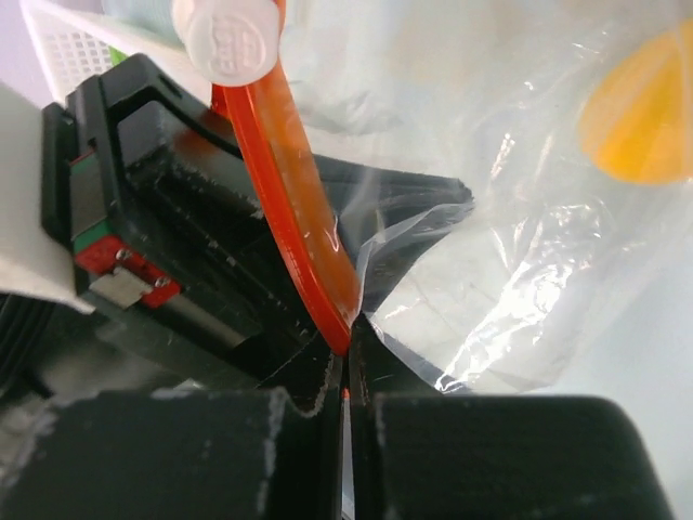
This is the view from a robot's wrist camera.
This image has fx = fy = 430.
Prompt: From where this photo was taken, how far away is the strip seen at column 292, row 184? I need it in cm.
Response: 10.9

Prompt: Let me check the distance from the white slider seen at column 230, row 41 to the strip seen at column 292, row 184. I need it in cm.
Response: 3.5

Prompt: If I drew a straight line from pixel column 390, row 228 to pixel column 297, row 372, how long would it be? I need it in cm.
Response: 7.8

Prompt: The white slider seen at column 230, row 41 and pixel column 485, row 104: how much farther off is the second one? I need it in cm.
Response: 19.3

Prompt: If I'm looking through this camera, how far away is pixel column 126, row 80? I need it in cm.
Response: 10.1

